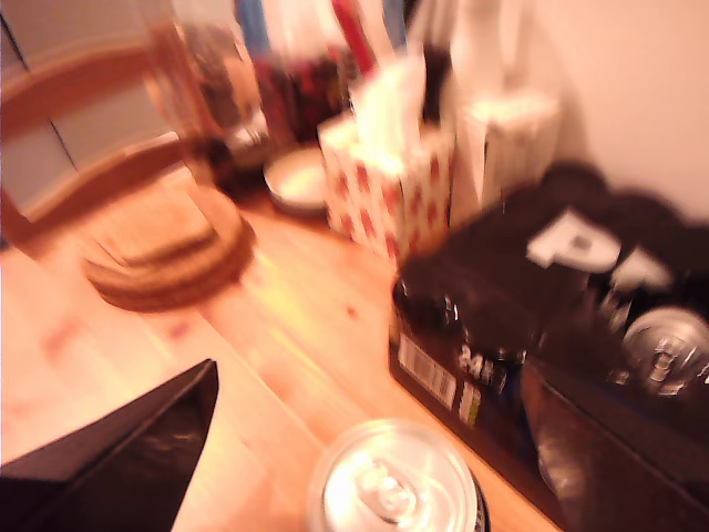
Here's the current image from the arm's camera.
Depth-wise, of the surface at (246, 200) and the surface at (243, 487), the nearer is the surface at (243, 487).
Measured point to point, the surface at (243, 487) and the surface at (246, 200) are 15.3 inches apart.
Of the surface at (109, 30) and the surface at (212, 348), nearest the camera position is the surface at (212, 348).
Measured from the camera, the surface at (626, 279) is 15.0 inches away.
By my estimate, the surface at (533, 96) is 20.3 inches from the camera.
Relative to the camera, the surface at (318, 302) sits at a depth of 21.2 inches.
